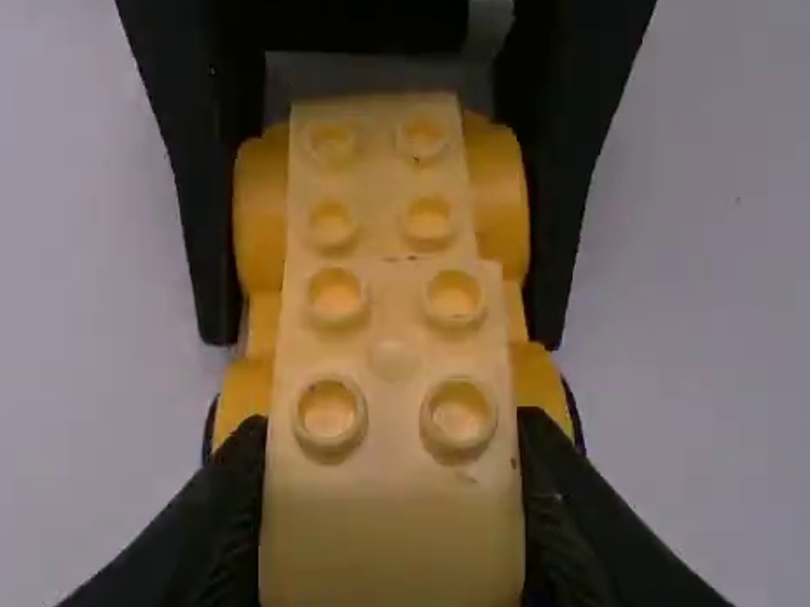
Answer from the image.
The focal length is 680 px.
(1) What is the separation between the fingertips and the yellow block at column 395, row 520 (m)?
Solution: 0.012 m
